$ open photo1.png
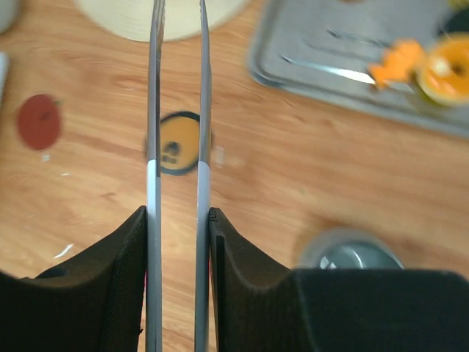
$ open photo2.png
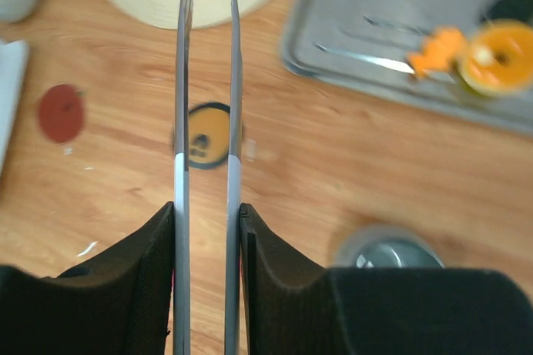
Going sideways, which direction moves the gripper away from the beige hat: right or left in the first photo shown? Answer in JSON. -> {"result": "right"}
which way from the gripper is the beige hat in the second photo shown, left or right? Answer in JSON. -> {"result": "left"}
